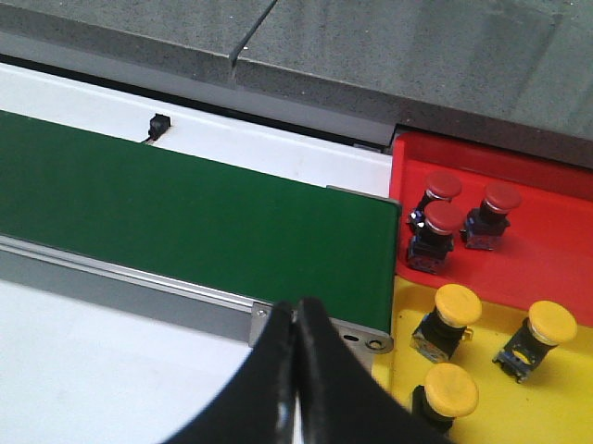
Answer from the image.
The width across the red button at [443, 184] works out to 0.04 metres.
